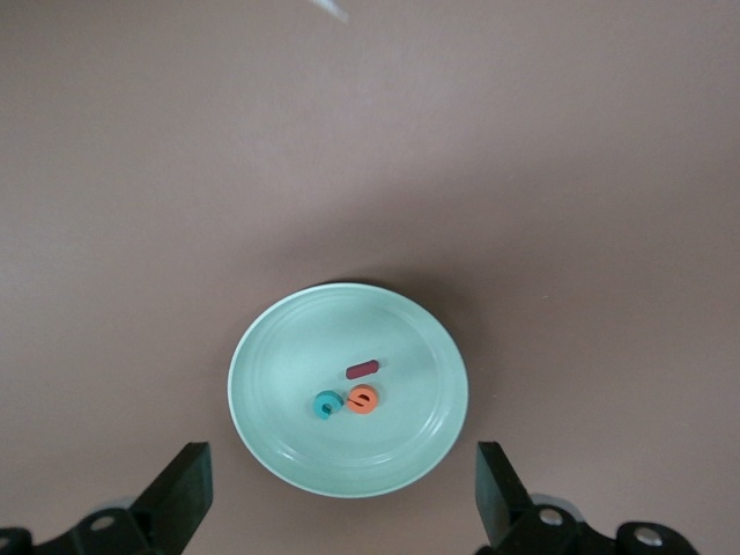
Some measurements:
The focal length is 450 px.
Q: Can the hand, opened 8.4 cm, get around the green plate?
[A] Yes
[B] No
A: B
